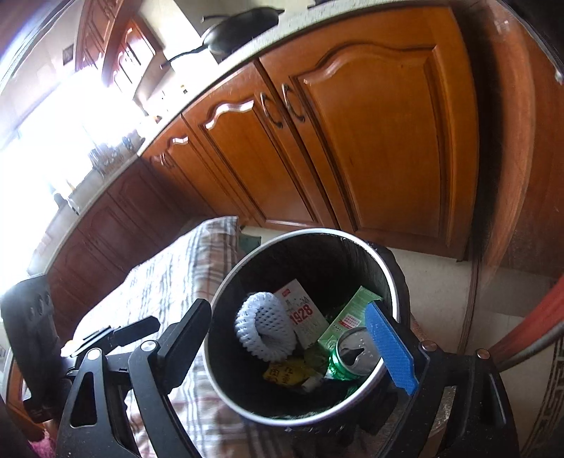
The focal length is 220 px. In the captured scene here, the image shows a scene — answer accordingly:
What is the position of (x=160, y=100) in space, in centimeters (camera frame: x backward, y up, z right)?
(-143.7, 129.7, -116.1)

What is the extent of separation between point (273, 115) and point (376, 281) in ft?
1.631

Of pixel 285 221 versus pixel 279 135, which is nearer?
pixel 279 135

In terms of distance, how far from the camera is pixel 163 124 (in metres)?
0.771

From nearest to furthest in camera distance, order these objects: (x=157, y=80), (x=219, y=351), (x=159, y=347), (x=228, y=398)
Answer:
(x=159, y=347) < (x=228, y=398) < (x=219, y=351) < (x=157, y=80)

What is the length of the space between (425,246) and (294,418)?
25.84 inches

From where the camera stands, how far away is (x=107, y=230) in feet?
3.806

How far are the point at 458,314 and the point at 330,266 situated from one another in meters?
0.540

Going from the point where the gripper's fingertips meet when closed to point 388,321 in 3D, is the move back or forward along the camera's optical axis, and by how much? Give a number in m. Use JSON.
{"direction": "back", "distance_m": 0.040}

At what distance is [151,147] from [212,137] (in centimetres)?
62.7

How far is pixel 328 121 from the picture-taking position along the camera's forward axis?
457 mm

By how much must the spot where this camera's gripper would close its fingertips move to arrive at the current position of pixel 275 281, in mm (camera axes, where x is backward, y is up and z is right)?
(-150, -16, -15)

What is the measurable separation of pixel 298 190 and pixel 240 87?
387 millimetres

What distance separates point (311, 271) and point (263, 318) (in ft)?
0.302

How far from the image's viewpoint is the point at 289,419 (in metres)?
0.118

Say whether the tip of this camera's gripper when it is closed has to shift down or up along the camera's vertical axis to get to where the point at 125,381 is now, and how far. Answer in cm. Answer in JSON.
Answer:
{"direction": "down", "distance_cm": 2.0}

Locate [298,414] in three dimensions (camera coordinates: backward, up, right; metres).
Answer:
(-0.132, -0.137, 0.010)

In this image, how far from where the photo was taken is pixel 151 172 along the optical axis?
133.4cm

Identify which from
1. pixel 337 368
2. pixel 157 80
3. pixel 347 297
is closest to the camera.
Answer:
pixel 337 368

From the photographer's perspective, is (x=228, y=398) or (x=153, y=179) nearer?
(x=228, y=398)

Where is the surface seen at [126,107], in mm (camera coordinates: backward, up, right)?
(-1293, 1234, -1478)

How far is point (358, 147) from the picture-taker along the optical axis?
473 mm

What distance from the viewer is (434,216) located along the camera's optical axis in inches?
19.25

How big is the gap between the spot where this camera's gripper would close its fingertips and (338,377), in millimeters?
105

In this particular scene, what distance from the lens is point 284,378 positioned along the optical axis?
216 mm

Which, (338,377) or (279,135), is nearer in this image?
(338,377)

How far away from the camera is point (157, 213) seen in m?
1.435
